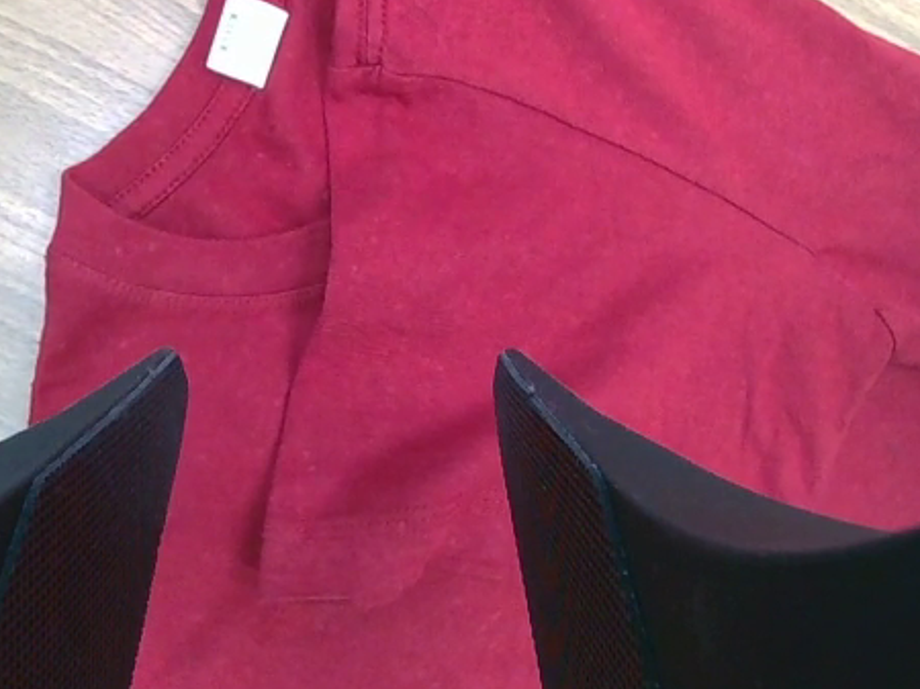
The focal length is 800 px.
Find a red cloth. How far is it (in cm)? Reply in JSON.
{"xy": [548, 131], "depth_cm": 27.5}
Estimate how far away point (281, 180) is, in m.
0.262
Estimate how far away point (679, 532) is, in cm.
6.6
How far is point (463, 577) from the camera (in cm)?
26.2
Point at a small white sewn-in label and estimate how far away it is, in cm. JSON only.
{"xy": [248, 35], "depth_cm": 25.9}
